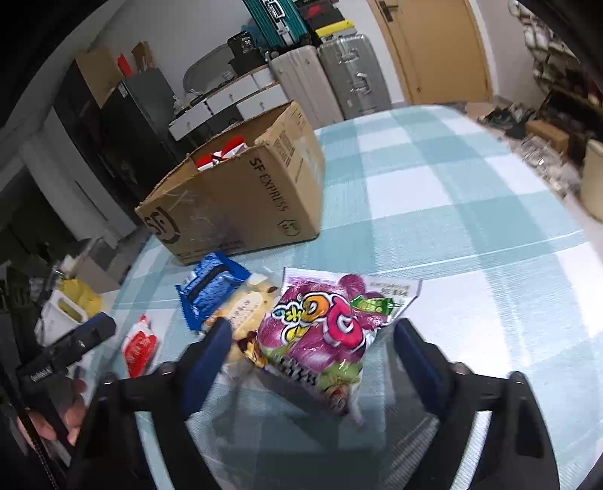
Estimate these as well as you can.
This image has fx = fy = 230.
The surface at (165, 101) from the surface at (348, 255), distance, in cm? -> Somewhere around 282.6 centimetres.
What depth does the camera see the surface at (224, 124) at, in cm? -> It's about 177.7 centimetres away.
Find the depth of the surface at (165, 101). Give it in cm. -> Somewhere near 169.3 centimetres.
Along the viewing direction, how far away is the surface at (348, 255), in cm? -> Somewhere near 20.2 centimetres.
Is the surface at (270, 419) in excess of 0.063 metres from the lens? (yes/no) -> Yes.
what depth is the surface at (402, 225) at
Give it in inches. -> I'd estimate 7.9 inches.
